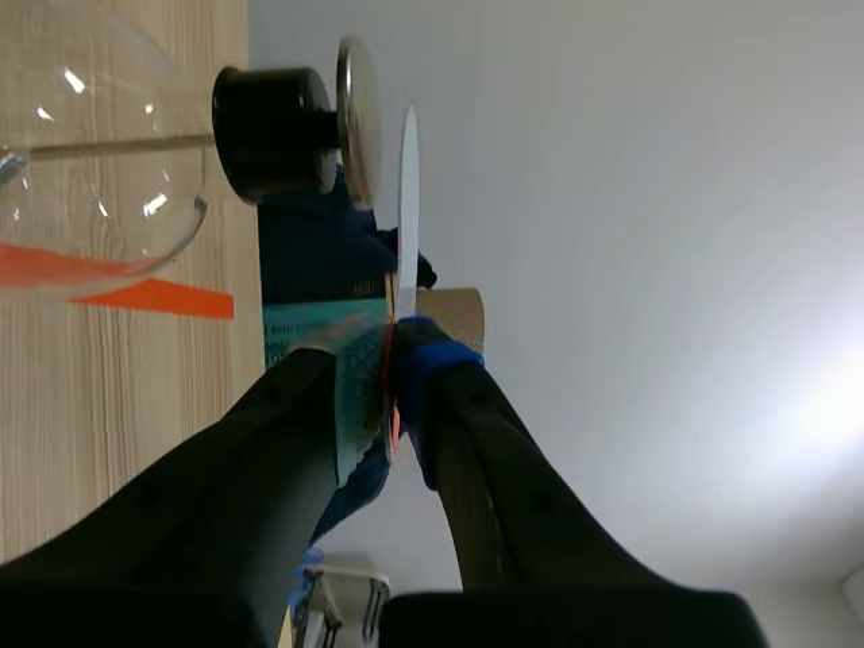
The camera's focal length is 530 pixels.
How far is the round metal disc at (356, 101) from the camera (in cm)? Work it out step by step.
Real size ≈ 4.7 cm
Opposite edges: (350, 36), (367, 208)
Apparent size = sqrt((367 - 350)^2 + (208 - 36)^2) = 173 px
Distance = focal length * real size / apparent size = 530 * 4.7 / 173 = 14.4 cm
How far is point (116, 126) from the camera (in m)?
0.279
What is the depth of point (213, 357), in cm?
38.0
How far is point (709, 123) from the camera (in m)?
0.926
